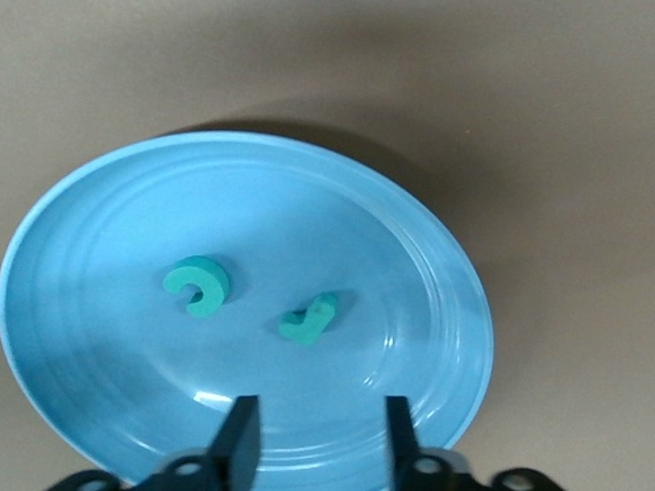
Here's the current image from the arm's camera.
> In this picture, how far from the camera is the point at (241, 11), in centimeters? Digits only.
16.8
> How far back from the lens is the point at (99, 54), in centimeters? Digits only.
17.7
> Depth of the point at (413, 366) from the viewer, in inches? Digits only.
9.0
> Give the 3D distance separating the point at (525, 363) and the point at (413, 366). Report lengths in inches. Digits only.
2.2
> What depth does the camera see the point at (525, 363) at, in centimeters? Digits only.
23.8
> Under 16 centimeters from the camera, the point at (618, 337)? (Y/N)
N
